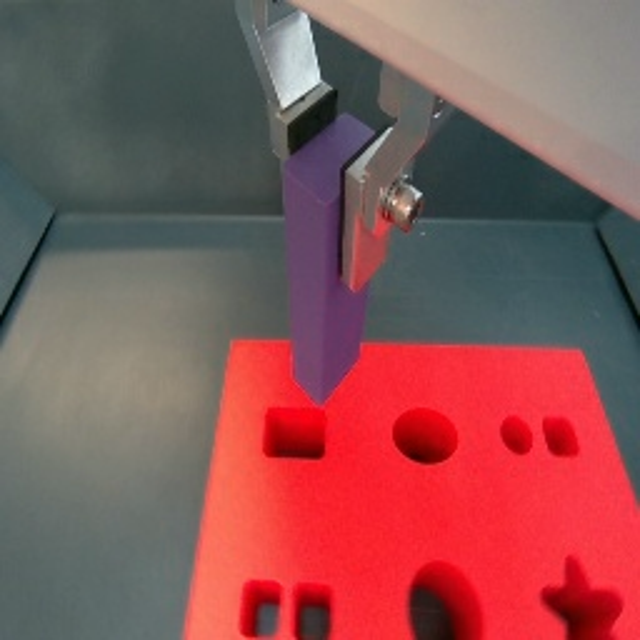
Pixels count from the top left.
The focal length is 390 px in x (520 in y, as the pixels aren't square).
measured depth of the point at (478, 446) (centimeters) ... 21.9
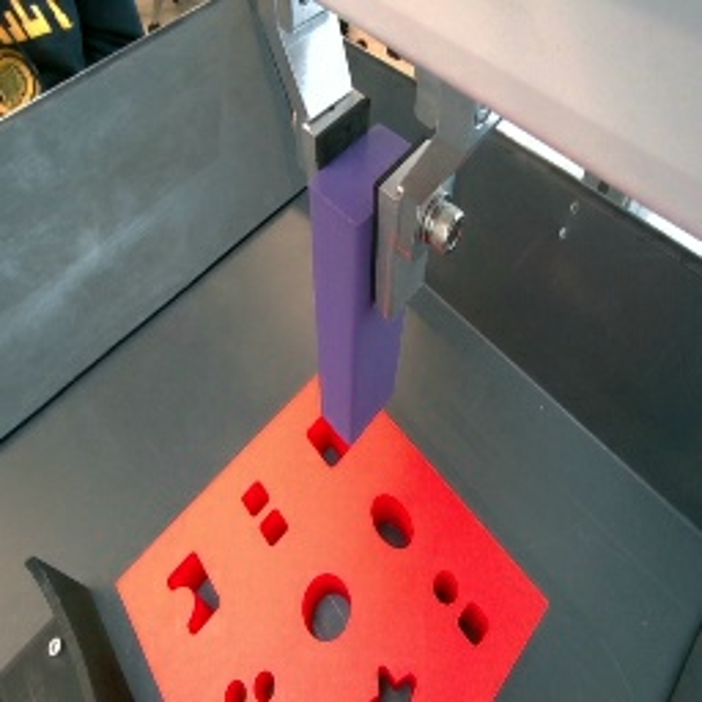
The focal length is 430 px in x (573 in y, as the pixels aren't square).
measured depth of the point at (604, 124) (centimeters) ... 6.1
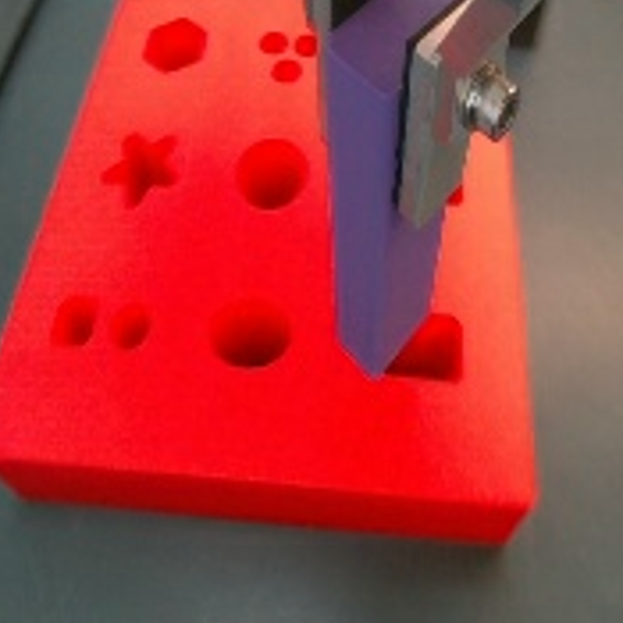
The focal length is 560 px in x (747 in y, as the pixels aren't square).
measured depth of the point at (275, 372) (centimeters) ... 23.9
